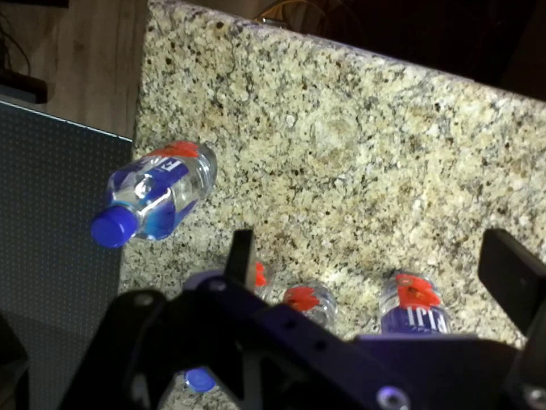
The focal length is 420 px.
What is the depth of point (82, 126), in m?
1.433
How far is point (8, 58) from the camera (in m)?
1.389
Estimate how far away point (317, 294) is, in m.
0.491
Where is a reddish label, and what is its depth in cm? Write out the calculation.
Pixel: (417, 296)
Opposite edges: (397, 290), (434, 292)
Size in pixels = √((434 − 397)² + (292 − 290)²) = 37 px
True size ≈ 4.1 cm
Depth = focal length × true size / size in pixels = 420 × 4.1 / 37 = 46.5 cm
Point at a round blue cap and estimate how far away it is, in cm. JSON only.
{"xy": [200, 383], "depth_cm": 36.7}
